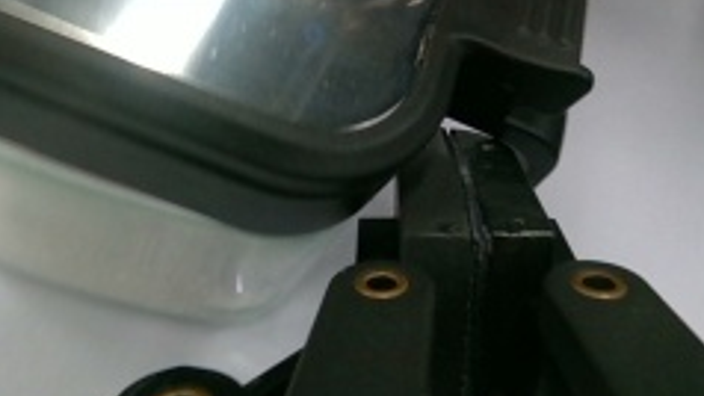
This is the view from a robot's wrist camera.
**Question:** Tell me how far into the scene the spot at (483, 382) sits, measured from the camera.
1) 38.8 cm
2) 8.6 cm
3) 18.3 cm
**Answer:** 2

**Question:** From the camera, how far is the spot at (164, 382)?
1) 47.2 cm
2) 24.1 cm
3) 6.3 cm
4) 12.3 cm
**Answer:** 3

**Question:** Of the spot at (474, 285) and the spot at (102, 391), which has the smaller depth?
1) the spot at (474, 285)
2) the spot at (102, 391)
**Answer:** 1

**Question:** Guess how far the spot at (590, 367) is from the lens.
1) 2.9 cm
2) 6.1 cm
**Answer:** 2

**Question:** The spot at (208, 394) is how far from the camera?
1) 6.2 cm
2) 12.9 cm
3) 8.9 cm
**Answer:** 1

